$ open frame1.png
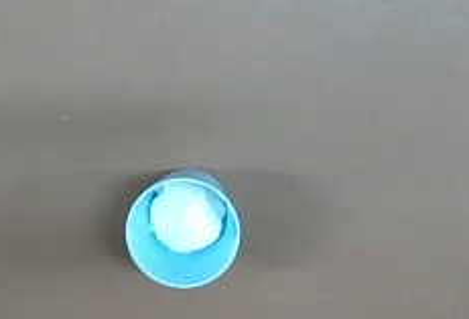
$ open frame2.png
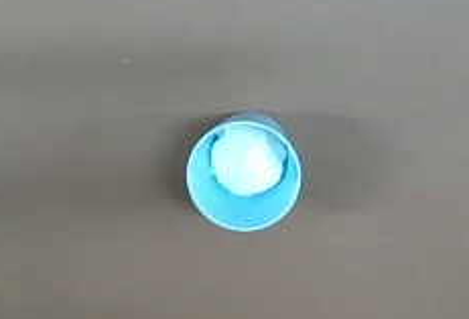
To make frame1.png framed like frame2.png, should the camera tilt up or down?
Down.
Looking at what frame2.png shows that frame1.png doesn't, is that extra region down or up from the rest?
Down.
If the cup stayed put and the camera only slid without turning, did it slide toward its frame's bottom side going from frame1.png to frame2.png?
Yes.
